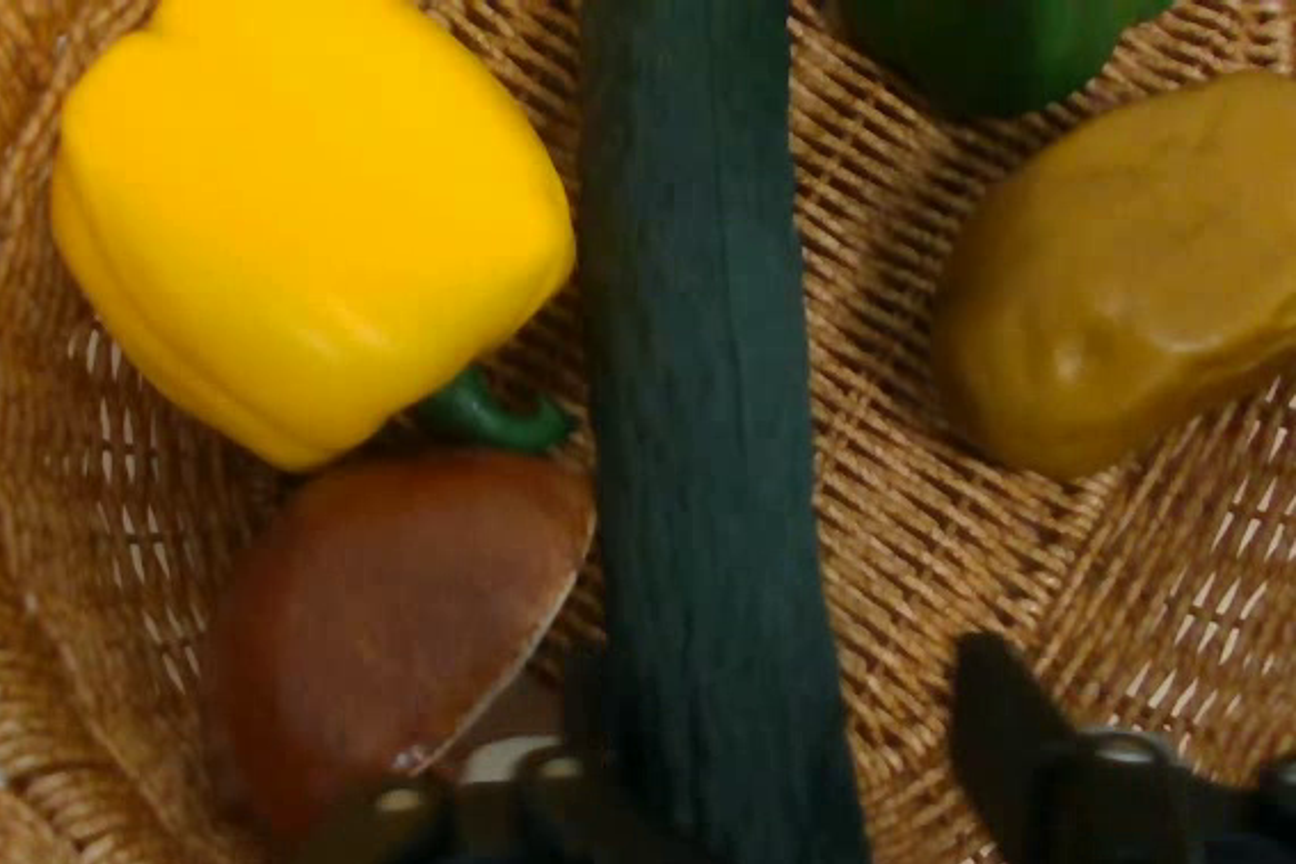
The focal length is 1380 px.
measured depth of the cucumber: 21.9 cm.
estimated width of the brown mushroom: 7.0 cm.
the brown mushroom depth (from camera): 20.6 cm.
